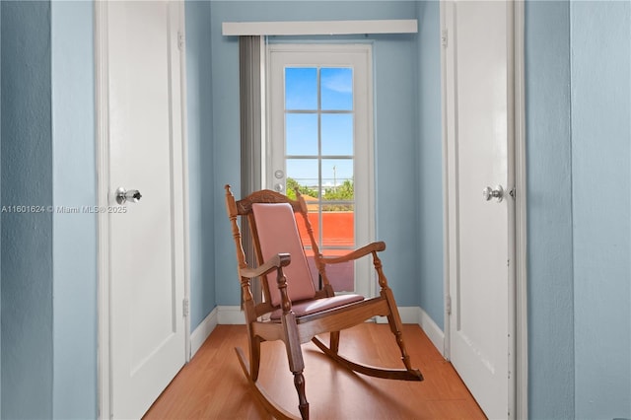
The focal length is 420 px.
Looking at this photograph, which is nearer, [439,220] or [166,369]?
[166,369]

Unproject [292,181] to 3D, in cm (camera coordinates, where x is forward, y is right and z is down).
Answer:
(307, -17, -20)

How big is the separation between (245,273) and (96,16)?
3.72 feet

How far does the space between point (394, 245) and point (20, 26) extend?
239 centimetres

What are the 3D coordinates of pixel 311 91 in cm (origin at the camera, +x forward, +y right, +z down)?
(308, -3, -87)

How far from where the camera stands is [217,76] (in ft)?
9.80

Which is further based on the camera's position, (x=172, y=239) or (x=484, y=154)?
(x=172, y=239)

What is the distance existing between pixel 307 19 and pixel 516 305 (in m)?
2.40

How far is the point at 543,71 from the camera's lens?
1.27m

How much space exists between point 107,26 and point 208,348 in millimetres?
1801

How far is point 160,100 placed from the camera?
204cm

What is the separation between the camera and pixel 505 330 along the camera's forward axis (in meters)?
1.53

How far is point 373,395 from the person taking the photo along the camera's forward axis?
185 cm

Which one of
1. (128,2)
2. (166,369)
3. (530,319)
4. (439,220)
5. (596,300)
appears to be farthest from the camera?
(439,220)

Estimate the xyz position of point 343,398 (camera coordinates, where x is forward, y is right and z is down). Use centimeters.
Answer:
(183, 12, 82)

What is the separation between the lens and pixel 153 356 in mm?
1859

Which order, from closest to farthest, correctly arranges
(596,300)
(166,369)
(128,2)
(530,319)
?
(596,300) < (530,319) < (128,2) < (166,369)

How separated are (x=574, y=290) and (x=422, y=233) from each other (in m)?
1.73

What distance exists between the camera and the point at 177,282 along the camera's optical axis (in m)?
2.21

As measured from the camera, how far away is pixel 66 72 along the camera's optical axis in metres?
1.25

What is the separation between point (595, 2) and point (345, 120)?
203 cm

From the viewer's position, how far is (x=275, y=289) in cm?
203
